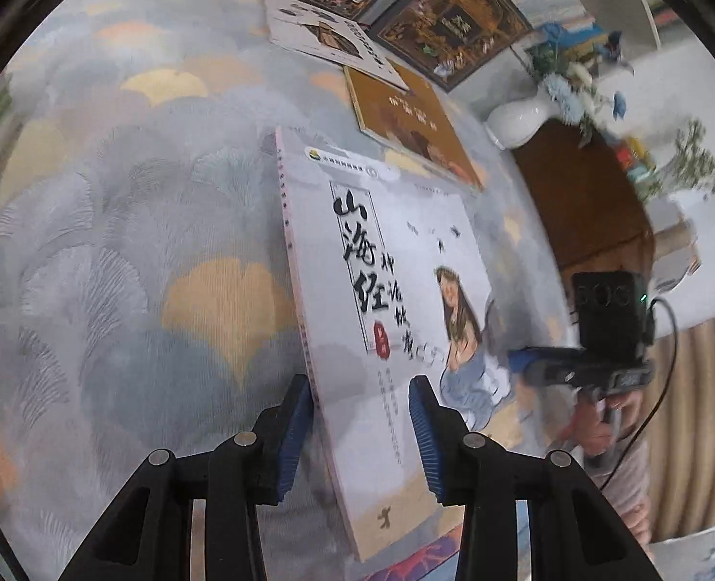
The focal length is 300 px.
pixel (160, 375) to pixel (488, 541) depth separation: 44 mm
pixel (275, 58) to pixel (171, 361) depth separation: 92 mm
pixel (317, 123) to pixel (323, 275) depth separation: 41 mm
